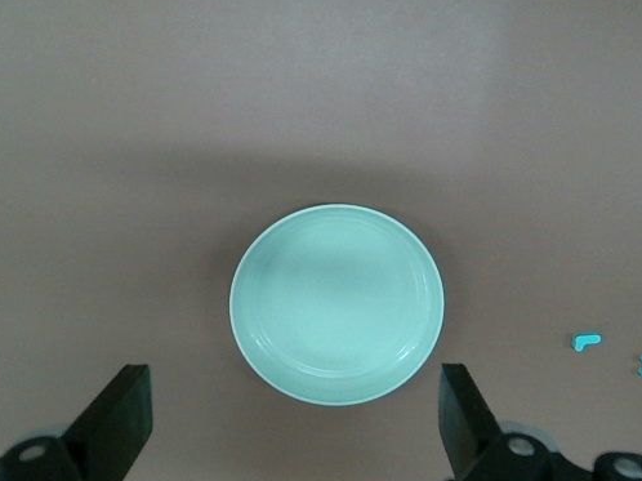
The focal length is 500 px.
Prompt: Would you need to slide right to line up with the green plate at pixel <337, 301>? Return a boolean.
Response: true

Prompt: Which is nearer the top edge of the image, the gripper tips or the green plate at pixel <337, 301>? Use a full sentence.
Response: The green plate at pixel <337, 301> is nearer the top of the image than the gripper tips.

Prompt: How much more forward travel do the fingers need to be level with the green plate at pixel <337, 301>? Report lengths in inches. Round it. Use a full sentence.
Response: The fingertips would draw even with the green plate at pixel <337, 301> after a forward move of 12 in.

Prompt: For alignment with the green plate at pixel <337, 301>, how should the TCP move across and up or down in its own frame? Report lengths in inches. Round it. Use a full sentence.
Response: In the gripper's frame, pointing the fingers straight at the green plate at pixel <337, 301> calls for a shift of 1 in right and 3 in down.

